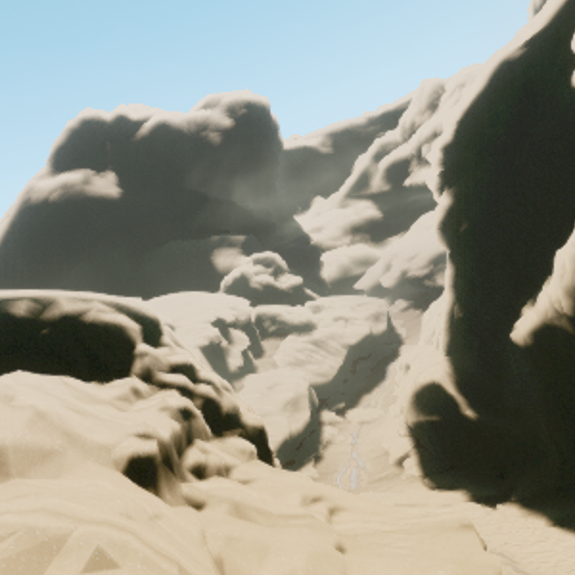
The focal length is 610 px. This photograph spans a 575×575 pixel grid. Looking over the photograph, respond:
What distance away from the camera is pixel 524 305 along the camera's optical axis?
28983 millimetres

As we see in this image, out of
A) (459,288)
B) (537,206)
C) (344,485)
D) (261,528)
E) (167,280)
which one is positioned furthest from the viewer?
(167,280)

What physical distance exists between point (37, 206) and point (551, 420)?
6850 centimetres

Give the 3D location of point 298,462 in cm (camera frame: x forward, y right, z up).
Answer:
(3852, 55, -1134)

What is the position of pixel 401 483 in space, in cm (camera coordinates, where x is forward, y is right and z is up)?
(3477, 627, -1127)

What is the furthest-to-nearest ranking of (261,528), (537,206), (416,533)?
(537,206) → (416,533) → (261,528)

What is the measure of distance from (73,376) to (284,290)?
5428 centimetres

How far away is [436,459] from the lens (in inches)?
1393

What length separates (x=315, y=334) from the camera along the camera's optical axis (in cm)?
5351

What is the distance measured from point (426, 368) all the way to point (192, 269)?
43.0 m

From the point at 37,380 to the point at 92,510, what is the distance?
3471 millimetres

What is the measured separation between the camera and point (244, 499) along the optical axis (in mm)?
8309

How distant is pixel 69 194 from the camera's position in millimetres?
76685

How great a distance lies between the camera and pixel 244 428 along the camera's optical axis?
37.1 feet

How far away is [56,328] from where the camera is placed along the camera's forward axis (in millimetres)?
10387

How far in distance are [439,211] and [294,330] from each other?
23.5m

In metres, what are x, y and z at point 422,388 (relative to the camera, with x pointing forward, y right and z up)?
(35.35, 7.31, -5.86)

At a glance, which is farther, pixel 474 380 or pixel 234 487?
pixel 474 380

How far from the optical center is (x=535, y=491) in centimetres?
2816

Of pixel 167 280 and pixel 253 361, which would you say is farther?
pixel 167 280

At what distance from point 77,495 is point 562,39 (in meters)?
31.9

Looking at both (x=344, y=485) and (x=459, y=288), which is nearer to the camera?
(x=459, y=288)

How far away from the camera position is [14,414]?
687 cm
